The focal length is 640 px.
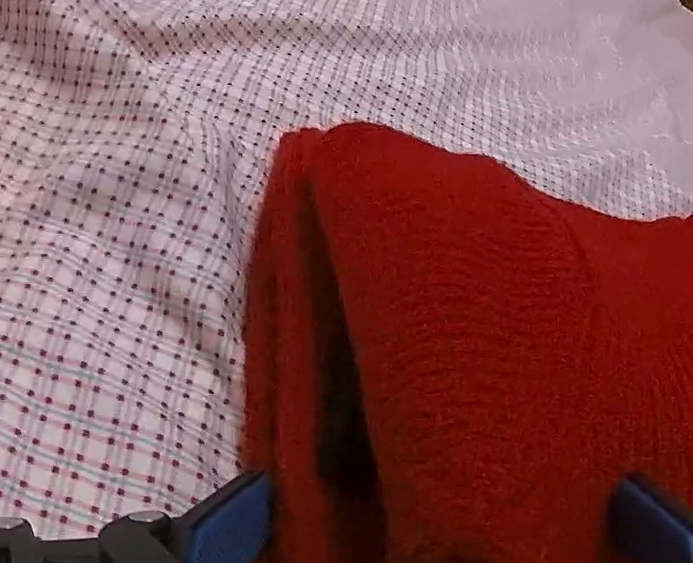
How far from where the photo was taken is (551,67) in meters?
0.50

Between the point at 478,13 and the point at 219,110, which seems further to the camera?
the point at 478,13

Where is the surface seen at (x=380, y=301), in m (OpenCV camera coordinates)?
(0.009, 0.005, 0.163)

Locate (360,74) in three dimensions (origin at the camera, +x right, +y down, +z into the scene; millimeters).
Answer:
(5, -113, 340)

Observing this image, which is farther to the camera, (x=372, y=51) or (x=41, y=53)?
(x=372, y=51)

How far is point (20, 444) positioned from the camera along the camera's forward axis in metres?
0.15

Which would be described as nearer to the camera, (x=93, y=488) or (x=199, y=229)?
(x=93, y=488)

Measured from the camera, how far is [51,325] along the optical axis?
17.4cm

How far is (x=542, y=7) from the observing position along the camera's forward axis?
628 mm

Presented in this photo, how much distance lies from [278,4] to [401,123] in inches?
4.17

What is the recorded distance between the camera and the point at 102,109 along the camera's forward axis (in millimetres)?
222

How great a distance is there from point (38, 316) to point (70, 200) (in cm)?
4.8

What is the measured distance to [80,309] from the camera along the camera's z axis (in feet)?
0.60

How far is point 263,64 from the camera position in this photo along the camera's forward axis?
1.006ft

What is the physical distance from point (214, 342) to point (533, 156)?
0.24 metres

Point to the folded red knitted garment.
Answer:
[529, 354]

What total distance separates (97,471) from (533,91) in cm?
39.2

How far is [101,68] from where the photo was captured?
0.23 m
